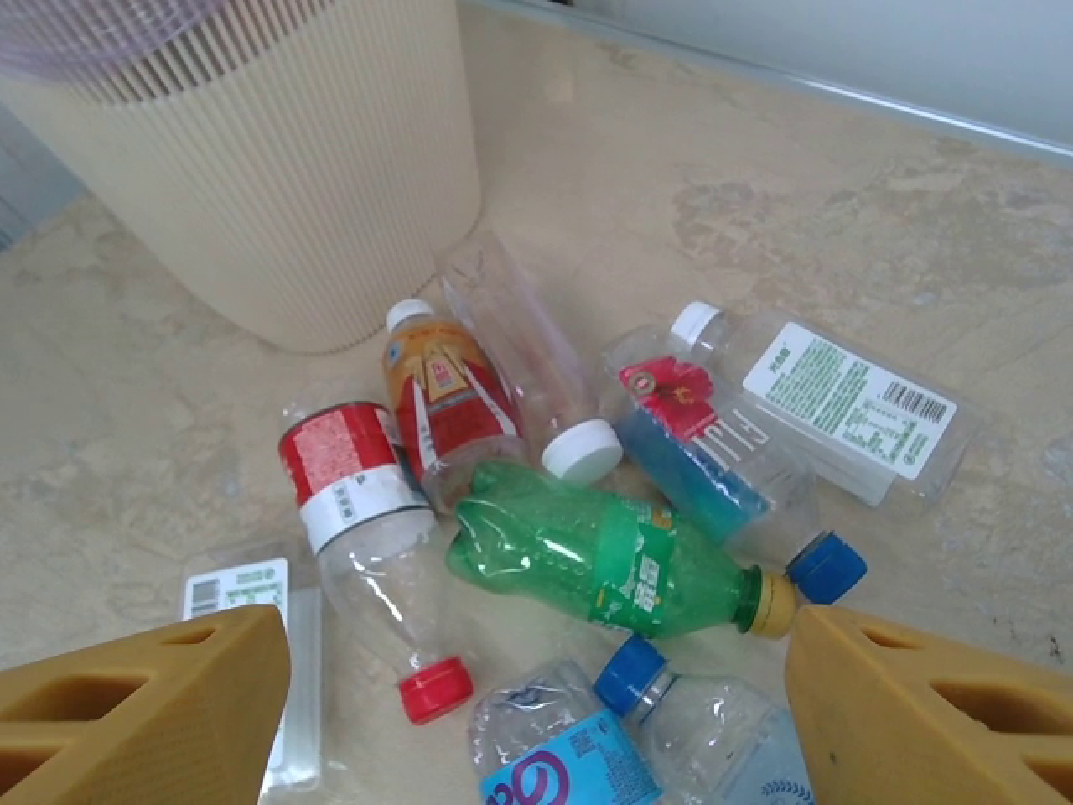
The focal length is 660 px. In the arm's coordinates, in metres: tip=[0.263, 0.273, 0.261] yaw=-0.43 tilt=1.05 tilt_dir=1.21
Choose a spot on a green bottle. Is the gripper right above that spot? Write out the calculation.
Green bottle: pixel (612, 560)
Where the gripper would land: (591, 756)
Gap right in the picture ≈ 0.012 m
Gap up in the picture ≈ 0.077 m
Picture right, in the arm's axes = (cos(yaw), sin(yaw)) = (cos(-0.43), sin(-0.43)) = (0.909, -0.417)
Picture up, in the arm's axes = (-sin(yaw), cos(yaw)) = (0.417, 0.909)
Move = gap right · picture right + gap up · picture up = 0.012 · (0.909, -0.417) + 0.077 · (0.417, 0.909) = (0.043, 0.065) m
Goal = tip + move = (0.263, 0.273) + (0.043, 0.065) = (0.306, 0.338) m
Length of the move = √(0.043² + 0.065²) = 0.078 m
Lined up (within 0.02 m)? 0.078 ≥ 0.02, so no
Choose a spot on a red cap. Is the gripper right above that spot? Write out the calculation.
Red cap: pixel (438, 688)
Where the gripper would land: (591, 756)
Gap right in the picture ≈ -0.067 m
Gap up in the picture ≈ 0.028 m
Picture right, in the arm's axes = (cos(yaw), sin(yaw)) = (cos(-0.43), sin(-0.43)) = (0.909, -0.417)
Picture up, in the arm's axes = (-sin(yaw), cos(yaw)) = (0.417, 0.909)
Move = gap right · picture right + gap up · picture up = -0.067 · (0.909, -0.417) + 0.028 · (0.417, 0.909) = (-0.049, 0.053) m
Goal = tip + move = (0.263, 0.273) + (-0.049, 0.053) = (0.214, 0.326) m
Length of the move = √((-0.049)² + 0.053²) = 0.072 m
Lined up (within 0.02 m)? 0.072 ≥ 0.02, so no
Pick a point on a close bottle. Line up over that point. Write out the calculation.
Close bottle: pixel (366, 515)
Where the gripper would land: (591, 756)
Gap right in the picture ≈ -0.101 m
Gap up in the picture ≈ 0.099 m
Picture right, in the arm's axes = (cos(yaw), sin(yaw)) = (cos(-0.43), sin(-0.43)) = (0.909, -0.417)
Picture up, in the arm's axes = (-sin(yaw), cos(yaw)) = (0.417, 0.909)
Move = gap right · picture right + gap up · picture up = -0.101 · (0.909, -0.417) + 0.099 · (0.417, 0.909) = (-0.051, 0.132) m
Goal = tip + move = (0.263, 0.273) + (-0.051, 0.132) = (0.212, 0.405) m
Length of the move = √((-0.051)² + 0.132²) = 0.142 m
Lined up before moving (within 0.02 m)? 0.142 ≥ 0.02, so no
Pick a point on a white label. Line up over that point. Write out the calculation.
White label: pixel (869, 410)
Where the gripper would land: (591, 756)
Gap right in the picture ≈ 0.145 m
Gap up in the picture ≈ 0.156 m
Picture right, in the arm's axes = (cos(yaw), sin(yaw)) = (cos(-0.43), sin(-0.43)) = (0.909, -0.417)
Picture up, in the arm's axes = (-sin(yaw), cos(yaw)) = (0.417, 0.909)
Move = gap right · picture right + gap up · picture up = 0.145 · (0.909, -0.417) + 0.156 · (0.417, 0.909) = (0.197, 0.081) m
Goal = tip + move = (0.263, 0.273) + (0.197, 0.081) = (0.460, 0.354) m
Length of the move = √(0.197² + 0.081²) = 0.213 m
Lined up before moving (within 0.02 m)? 0.213 ≥ 0.02, so no
